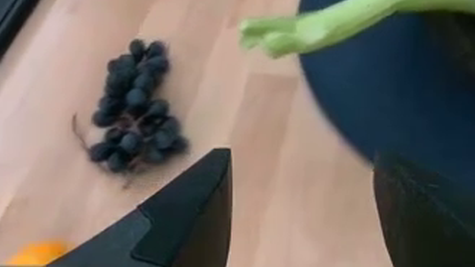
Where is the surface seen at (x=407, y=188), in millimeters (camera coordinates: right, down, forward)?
(30, 10, 83)

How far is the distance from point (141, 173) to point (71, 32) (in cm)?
21.5

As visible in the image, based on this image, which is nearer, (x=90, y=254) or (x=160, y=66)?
(x=90, y=254)

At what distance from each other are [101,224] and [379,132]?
241 mm

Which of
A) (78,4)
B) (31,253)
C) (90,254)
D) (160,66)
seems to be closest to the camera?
(90,254)

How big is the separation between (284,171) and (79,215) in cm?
18.0

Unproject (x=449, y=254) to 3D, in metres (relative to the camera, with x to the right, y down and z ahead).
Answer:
(0.032, 0.018, 0.071)

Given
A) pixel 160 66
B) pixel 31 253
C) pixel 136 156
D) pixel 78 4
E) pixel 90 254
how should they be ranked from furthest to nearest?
pixel 78 4 → pixel 160 66 → pixel 136 156 → pixel 31 253 → pixel 90 254

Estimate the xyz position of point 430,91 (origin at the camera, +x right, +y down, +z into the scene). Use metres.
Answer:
(0.160, -0.035, 0.377)

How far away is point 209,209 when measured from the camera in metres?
0.082

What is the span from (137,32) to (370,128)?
0.270 metres

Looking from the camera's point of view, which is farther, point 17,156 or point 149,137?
point 17,156

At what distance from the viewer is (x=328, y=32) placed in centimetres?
20.9

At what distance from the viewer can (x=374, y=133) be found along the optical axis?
0.374 meters

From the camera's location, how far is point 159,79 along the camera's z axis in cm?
45.5

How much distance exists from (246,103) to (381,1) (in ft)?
0.703

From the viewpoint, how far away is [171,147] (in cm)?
40.2

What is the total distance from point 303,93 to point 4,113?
0.311 m

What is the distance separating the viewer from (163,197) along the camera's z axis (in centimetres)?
8.0

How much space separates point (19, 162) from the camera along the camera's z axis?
1.503 ft

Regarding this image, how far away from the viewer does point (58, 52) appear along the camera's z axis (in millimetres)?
518

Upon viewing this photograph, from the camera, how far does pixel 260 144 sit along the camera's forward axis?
0.399 meters

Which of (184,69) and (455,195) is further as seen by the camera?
(184,69)
